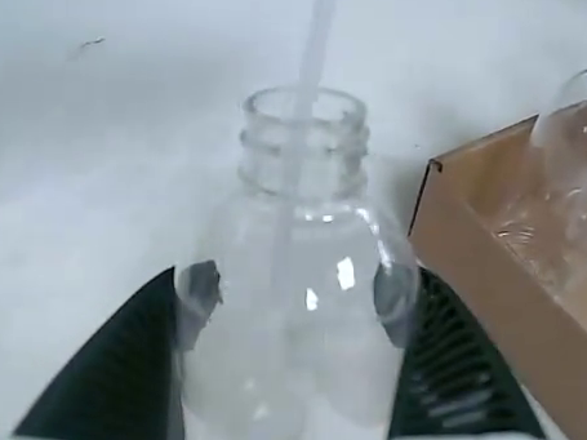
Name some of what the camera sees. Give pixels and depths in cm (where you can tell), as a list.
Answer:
- clear bottle [292, 360]
- cardboard box [497, 284]: 19.4 cm

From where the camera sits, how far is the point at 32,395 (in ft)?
0.655

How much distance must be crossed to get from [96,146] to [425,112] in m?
0.165

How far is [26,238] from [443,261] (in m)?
0.166

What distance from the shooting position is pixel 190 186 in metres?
0.262

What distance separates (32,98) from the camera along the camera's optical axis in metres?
0.291

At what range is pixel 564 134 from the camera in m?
0.178

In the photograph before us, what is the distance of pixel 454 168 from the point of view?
0.212m

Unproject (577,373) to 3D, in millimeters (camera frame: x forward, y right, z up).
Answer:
(176, 86, -46)

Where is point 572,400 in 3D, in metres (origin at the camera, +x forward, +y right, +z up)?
(0.182, 0.087, -0.056)

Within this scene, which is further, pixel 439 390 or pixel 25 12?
pixel 25 12

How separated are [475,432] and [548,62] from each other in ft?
1.007

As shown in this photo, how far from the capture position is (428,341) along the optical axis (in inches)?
4.15

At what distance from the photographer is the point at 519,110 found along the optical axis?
308 millimetres

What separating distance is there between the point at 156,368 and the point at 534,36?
33.5cm

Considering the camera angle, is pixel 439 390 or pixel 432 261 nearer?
pixel 439 390

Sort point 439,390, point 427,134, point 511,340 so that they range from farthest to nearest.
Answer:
1. point 427,134
2. point 511,340
3. point 439,390

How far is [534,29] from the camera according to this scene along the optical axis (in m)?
0.358
